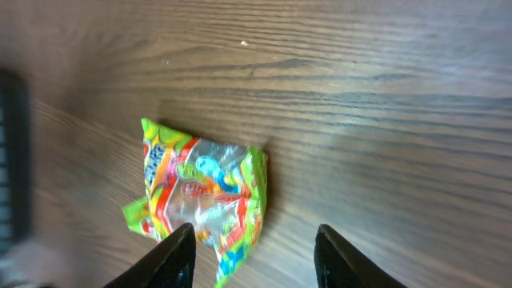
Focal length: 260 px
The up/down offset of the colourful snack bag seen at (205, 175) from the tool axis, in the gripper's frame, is 55 millimetres down.
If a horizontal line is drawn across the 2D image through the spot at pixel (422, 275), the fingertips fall above it.
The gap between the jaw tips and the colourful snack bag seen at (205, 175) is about 149 millimetres.
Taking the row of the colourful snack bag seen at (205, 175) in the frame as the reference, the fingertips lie below it.
